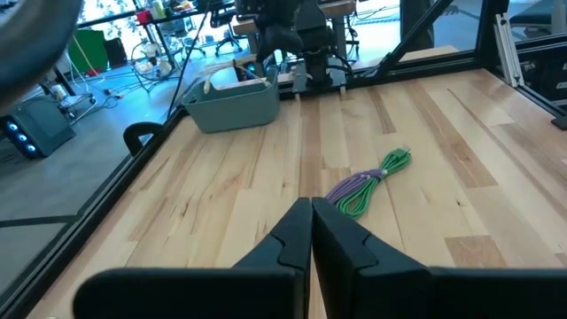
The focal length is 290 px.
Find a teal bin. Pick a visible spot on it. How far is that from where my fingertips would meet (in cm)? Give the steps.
Where the fingertips would meet: pixel (312, 212), depth ≈ 11.0 cm
Teal bin: pixel (241, 106), depth ≈ 60.9 cm
Forward = object depth - fingertip depth = 60.9 - 11.0 = 49.9 cm
Right of the fingertips ≈ -10.3 cm
Down from the fingertips ≈ -13.7 cm
Straight-line distance = √(forward² + right² + down²) = √(49.9² + (-10.3)² + (-13.7)²) = 52.8 cm
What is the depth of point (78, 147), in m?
3.194
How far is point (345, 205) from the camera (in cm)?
38.5
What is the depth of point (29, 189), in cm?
261.5
